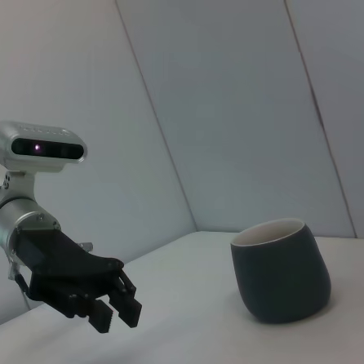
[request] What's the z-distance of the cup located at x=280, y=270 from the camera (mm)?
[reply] roughly 498 mm
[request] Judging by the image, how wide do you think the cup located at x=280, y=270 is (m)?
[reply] roughly 0.089 m
